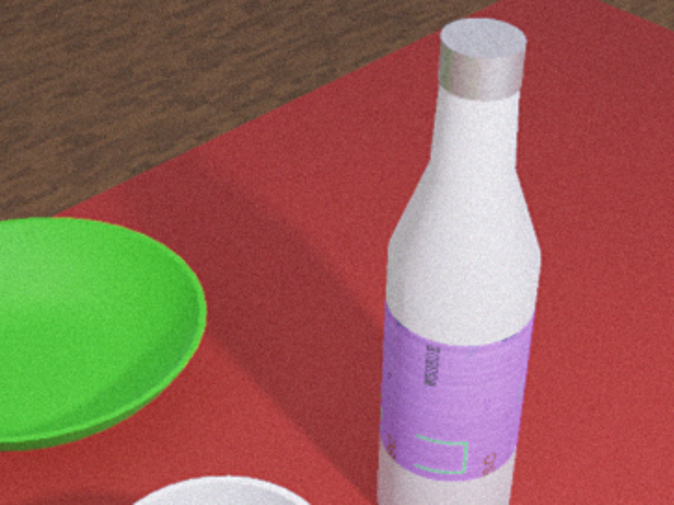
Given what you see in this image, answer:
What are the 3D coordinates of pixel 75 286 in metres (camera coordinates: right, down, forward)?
(-0.134, 0.018, 0.712)

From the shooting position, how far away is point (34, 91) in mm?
2102

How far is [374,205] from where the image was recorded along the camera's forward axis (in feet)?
2.622

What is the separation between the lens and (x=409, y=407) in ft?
1.800

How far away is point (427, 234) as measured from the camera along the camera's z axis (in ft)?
1.658

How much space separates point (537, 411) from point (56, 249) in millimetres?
261

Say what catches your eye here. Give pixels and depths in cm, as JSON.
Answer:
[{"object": "bottle", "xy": [459, 303], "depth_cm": 50.8}, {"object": "bowl", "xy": [21, 333], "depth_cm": 69.5}]

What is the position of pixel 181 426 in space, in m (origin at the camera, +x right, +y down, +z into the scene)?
(-0.073, 0.082, 0.648)

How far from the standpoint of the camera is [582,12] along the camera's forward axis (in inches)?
39.80

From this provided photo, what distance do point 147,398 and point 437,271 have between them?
167 mm

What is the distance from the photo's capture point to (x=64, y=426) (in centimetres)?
64.1

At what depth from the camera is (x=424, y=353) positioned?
0.527 metres

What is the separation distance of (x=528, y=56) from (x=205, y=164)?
260 millimetres

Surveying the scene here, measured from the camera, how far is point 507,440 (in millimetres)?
564
